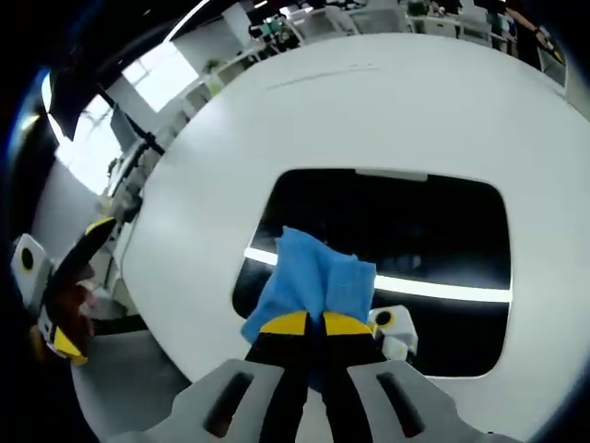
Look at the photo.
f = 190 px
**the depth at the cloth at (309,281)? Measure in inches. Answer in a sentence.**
I'd estimate 4.7 inches.

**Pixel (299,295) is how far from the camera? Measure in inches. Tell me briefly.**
4.6 inches from the camera.

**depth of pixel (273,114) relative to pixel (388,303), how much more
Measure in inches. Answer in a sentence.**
Pixel (273,114) is 7.7 inches farther back.

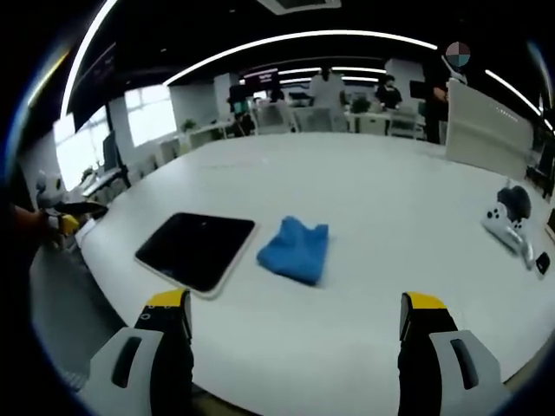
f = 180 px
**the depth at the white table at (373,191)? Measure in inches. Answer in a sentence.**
I'd estimate 15.2 inches.

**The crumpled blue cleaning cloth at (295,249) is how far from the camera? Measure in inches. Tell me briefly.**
9.5 inches from the camera.

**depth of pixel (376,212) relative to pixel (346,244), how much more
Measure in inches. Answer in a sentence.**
Pixel (376,212) is 2.2 inches farther back.

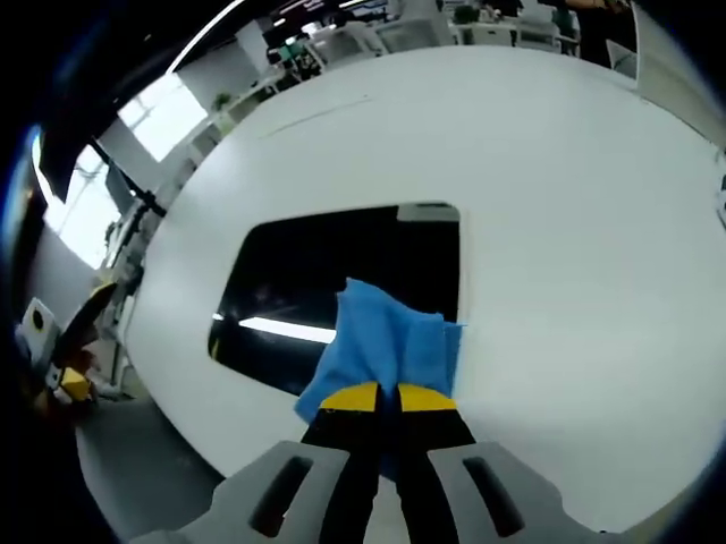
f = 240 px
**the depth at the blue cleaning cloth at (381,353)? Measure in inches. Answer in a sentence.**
I'd estimate 4.6 inches.

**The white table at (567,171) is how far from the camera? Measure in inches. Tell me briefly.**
6.2 inches from the camera.

